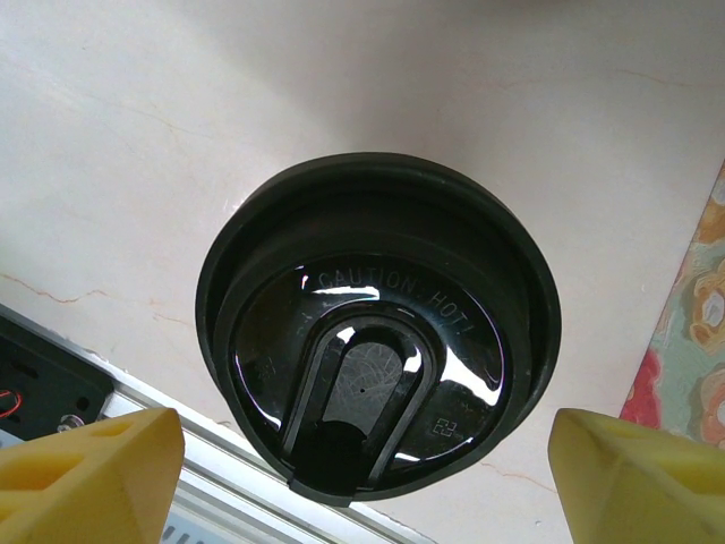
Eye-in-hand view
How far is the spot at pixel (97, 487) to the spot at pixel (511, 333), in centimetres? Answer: 7.7 centimetres.
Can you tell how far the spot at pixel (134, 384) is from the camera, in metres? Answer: 0.246 metres.
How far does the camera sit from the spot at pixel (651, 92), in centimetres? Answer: 15.9 centimetres.
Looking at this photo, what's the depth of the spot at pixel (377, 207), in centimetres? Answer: 9.0 centimetres.
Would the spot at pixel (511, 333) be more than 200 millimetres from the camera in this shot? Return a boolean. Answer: False
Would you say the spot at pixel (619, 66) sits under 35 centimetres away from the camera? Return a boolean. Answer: True
